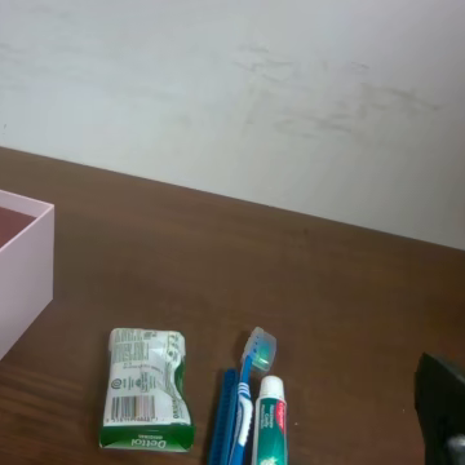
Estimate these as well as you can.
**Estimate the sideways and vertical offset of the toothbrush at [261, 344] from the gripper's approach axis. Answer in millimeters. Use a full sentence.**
It's 63 mm right and 155 mm down in the gripper's frame.

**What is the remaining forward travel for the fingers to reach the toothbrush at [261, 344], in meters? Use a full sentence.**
The remaining forward travel before the fingers are even with the toothbrush at [261, 344] is 0.203 m.

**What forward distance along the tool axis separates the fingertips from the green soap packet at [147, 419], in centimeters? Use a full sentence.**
Projected onto the approach axis, the distance from the fingertips to the green soap packet at [147, 419] comes to 10.4 cm.

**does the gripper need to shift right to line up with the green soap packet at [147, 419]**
no

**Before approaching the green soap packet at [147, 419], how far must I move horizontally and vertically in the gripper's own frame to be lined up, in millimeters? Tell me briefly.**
Shift 21 mm left and 129 mm down.

